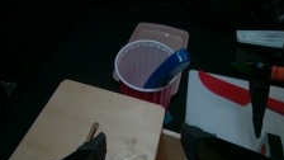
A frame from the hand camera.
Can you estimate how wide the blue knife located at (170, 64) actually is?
1.9 centimetres
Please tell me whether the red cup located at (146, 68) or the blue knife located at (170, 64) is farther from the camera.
the red cup
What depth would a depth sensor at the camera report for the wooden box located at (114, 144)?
19.2 centimetres
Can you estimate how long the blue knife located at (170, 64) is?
5.7 centimetres
